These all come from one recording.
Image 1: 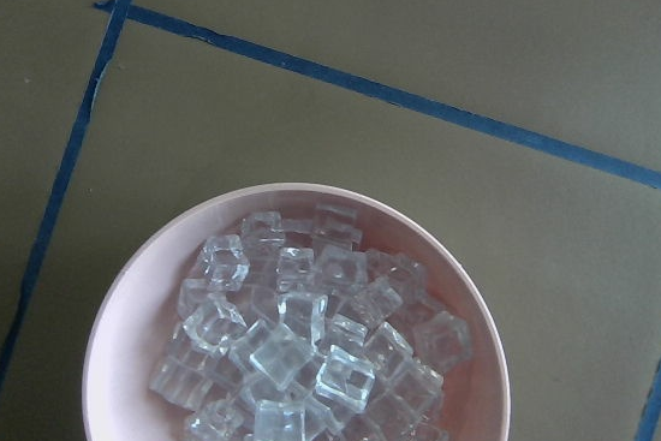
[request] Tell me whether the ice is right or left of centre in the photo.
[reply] right
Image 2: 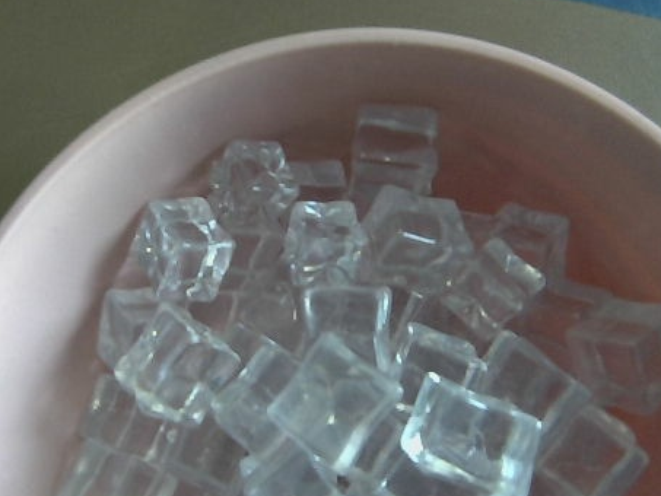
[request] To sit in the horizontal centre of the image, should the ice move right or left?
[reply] right
